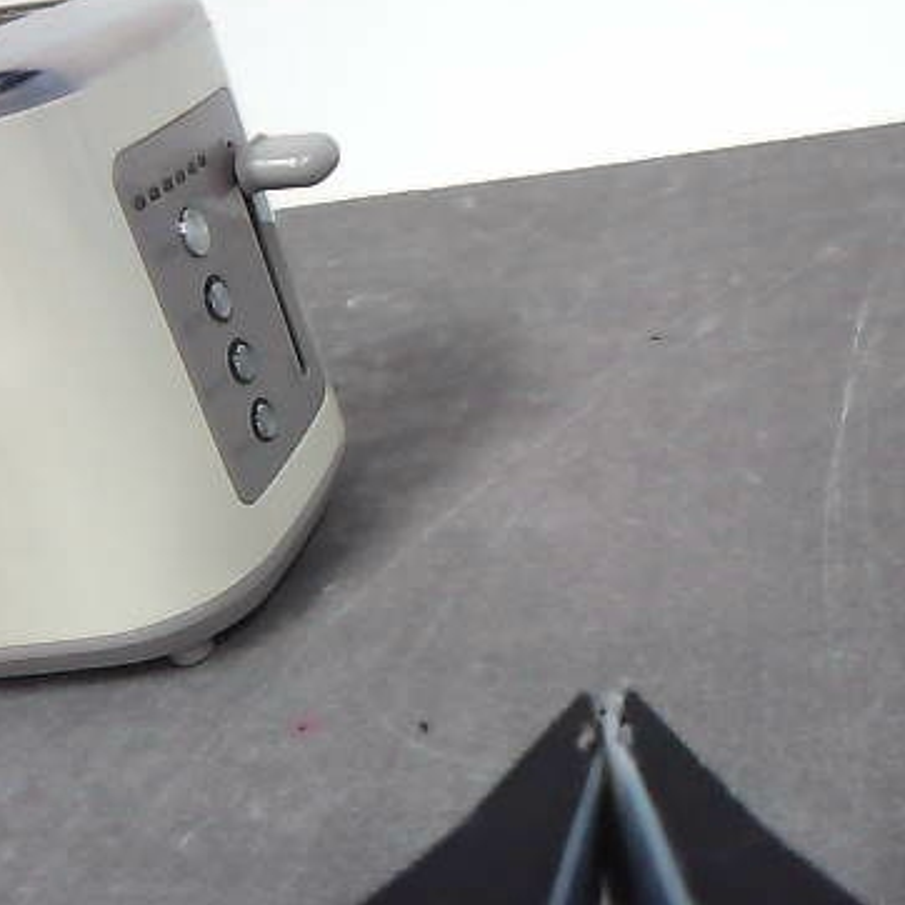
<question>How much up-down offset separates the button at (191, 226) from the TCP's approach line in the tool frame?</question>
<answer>up 1.1 inches</answer>
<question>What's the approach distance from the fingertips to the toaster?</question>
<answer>7.6 inches</answer>
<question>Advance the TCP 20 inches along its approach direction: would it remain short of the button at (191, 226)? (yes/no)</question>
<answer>no</answer>
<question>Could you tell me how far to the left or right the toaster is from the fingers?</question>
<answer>left 5.8 inches</answer>
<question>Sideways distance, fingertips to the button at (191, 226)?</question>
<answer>left 4.8 inches</answer>
